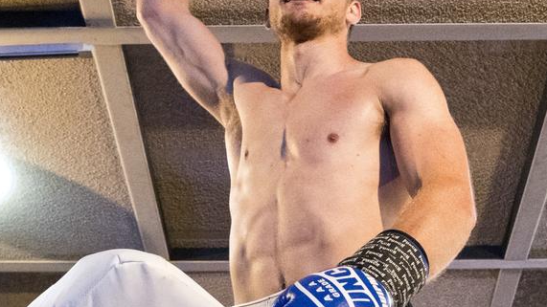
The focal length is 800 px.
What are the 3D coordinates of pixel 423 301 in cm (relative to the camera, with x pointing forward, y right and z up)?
(306, 57, -56)

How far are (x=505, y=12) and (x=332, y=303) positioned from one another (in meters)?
1.39

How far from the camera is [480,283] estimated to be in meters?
3.00

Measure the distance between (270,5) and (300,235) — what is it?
0.63 metres

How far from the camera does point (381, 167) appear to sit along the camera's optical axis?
1.77 m

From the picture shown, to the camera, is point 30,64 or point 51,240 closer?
point 30,64

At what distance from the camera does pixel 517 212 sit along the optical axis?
8.84ft

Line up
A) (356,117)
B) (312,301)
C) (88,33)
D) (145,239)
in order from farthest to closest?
(145,239), (88,33), (356,117), (312,301)

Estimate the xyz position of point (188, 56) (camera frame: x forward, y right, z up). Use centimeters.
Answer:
(195, -21, 24)

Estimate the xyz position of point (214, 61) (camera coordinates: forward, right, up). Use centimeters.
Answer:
(198, -15, 23)

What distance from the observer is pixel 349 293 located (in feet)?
3.54

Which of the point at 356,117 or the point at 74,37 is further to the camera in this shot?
the point at 74,37

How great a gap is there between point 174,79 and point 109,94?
20cm

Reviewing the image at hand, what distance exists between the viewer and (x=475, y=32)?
2.21m

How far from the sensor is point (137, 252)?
125 cm

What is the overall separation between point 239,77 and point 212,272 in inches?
43.5

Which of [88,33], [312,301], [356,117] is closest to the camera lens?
[312,301]

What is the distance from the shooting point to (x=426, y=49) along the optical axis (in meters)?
2.27

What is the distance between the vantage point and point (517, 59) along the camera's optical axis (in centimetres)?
230

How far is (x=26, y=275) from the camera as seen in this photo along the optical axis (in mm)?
3044

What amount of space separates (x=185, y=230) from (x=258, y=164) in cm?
111

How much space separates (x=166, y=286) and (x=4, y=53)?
1321mm

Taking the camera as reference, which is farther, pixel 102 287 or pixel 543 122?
pixel 543 122
